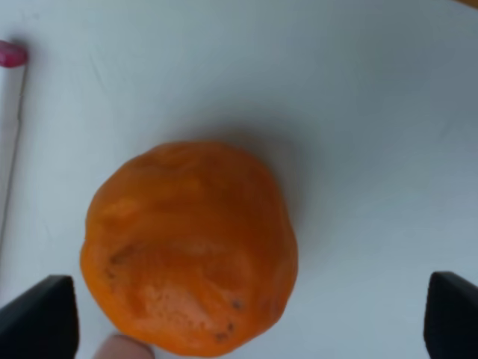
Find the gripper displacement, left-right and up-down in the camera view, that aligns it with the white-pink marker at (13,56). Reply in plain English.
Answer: The in-plane displacement between the gripper axis and the white-pink marker at (13,56) amounts to 8.2 centimeters left and 5.1 centimeters up.
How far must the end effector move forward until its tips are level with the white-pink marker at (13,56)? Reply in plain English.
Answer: Only counting the approach direction, the white-pink marker at (13,56) is forward of the fingertip plane by 7.4 centimeters.
